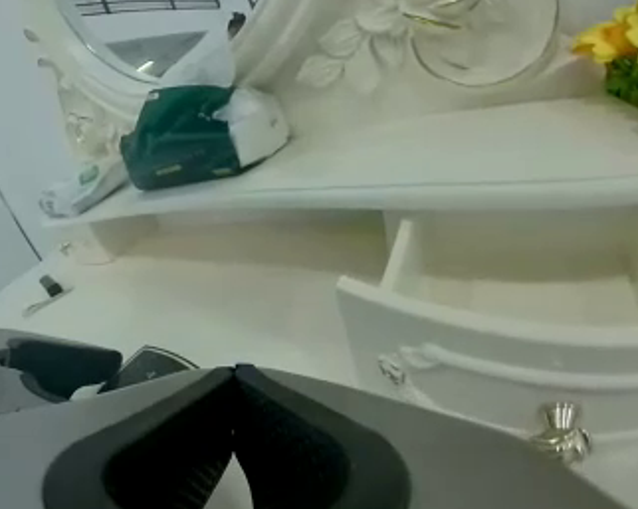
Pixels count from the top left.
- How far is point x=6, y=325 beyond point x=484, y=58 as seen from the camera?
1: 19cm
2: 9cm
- 2: 9cm
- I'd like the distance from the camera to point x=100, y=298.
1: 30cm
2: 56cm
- 1: 30cm
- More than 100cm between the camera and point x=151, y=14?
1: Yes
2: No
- 1: Yes
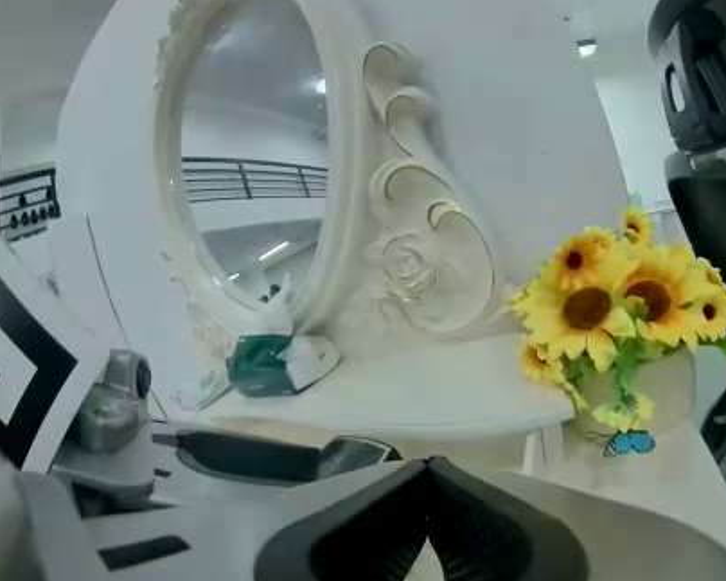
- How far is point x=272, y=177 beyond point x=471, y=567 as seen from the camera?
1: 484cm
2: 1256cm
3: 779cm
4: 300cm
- 1: 484cm
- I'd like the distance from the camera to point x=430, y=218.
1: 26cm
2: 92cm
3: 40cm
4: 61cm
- 1: 26cm
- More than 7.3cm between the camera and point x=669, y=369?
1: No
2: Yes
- 2: Yes
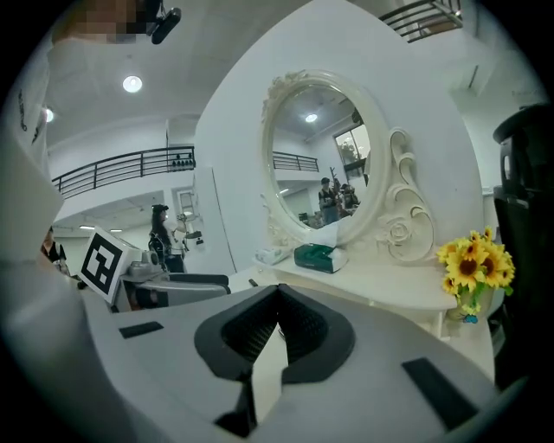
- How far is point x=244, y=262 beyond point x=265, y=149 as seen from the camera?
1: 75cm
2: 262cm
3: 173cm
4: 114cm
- 1: 75cm
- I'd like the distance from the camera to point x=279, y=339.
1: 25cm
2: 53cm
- 1: 25cm
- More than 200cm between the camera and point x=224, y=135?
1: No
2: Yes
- 1: No
